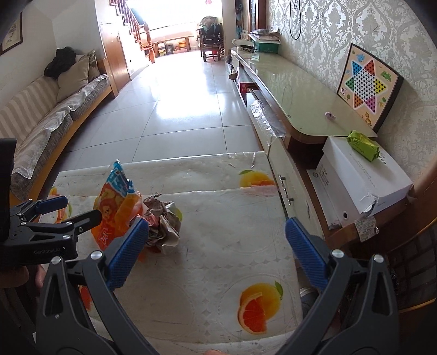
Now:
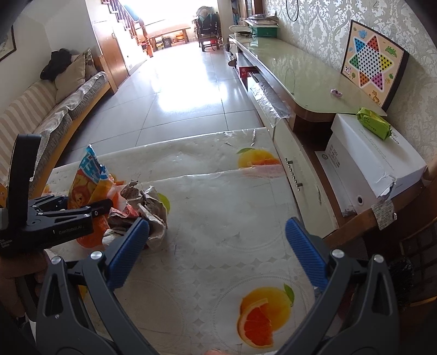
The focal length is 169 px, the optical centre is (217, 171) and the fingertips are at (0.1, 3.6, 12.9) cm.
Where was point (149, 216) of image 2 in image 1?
[168, 227]
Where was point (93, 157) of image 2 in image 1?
[120, 172]
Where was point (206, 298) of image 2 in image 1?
[213, 292]
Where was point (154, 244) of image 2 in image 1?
[168, 250]
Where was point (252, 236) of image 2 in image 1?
[250, 243]
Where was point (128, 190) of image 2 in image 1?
[152, 200]
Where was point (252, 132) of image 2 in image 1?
[252, 155]
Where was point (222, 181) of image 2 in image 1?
[226, 197]
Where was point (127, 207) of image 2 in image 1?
[151, 217]
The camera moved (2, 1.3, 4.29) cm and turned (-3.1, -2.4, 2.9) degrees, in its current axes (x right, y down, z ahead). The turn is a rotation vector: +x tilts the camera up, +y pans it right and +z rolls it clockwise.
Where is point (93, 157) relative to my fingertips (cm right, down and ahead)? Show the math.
In image 1: (120, 172)
Lens distortion: too large to triangulate
Depth ~ 17.3 cm
Right of the camera ~ -16.0 cm
Down from the camera ~ -1.8 cm
Offset = (right, down, depth) - fingertips = (-16.0, -1.8, 17.3) - (0.1, 3.6, 12.9) = (-16.1, -5.4, 4.4) cm
Is that point where the fingertips would close? no
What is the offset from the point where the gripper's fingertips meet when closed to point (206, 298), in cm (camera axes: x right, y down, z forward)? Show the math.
In image 1: (213, 292)
Lens distortion: too large to triangulate
Depth ~ 13.0 cm
Right of the camera ~ -1.1 cm
Down from the camera ~ 12.4 cm
Offset = (right, down, depth) - fingertips = (-1.1, 12.4, 13.0) - (0.1, 3.6, 12.9) = (-1.2, 8.8, 0.1) cm
Is that point where the fingertips would close? no
